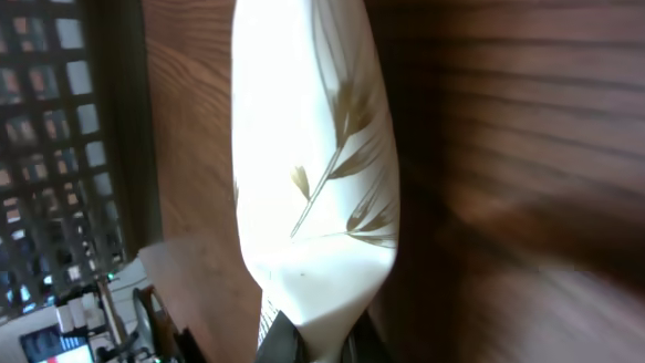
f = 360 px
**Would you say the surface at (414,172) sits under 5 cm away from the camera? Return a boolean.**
false

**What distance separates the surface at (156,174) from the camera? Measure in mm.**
Roughly 371 mm from the viewpoint.

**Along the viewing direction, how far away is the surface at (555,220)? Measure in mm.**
The depth is 85 mm.

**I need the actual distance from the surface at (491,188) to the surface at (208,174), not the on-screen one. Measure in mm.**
Best guess: 203 mm.

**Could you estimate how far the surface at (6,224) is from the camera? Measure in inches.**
11.6 in or so.

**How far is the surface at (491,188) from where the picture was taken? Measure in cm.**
It's 9.6 cm away.

